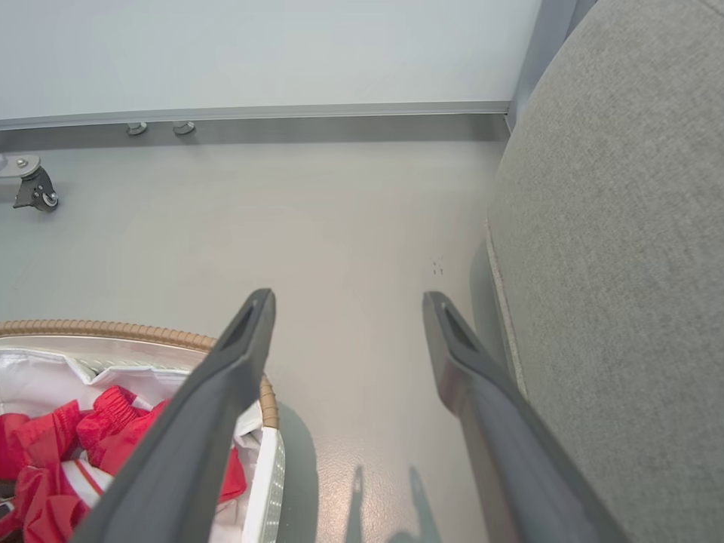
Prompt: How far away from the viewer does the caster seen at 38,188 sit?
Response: 21.8 inches

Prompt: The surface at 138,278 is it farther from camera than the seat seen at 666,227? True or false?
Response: true

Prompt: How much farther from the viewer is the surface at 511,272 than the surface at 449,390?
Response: 8.4 inches

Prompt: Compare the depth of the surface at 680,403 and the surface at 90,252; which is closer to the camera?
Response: the surface at 680,403

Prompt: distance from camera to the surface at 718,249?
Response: 5.5 inches

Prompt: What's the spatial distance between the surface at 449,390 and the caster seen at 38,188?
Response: 28.8 inches

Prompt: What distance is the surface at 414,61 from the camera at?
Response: 21.4 inches

